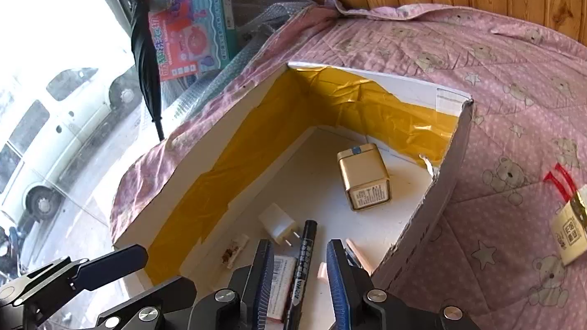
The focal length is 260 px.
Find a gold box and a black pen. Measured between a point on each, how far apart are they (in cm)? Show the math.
Gold box: pixel (363, 170), depth ≈ 25.1 cm
Black pen: pixel (292, 322), depth ≈ 22.1 cm
Difference across the image ≈ 16.4 cm
Depth difference = 25.1 − 22.1 = 3.0 cm
Straight-line distance = √(difference across the image² + depth difference²) = √(16.4² + 3.0²) = 16.7 cm
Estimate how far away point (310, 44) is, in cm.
54.2
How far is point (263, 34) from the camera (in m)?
0.62
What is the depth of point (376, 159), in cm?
25.2
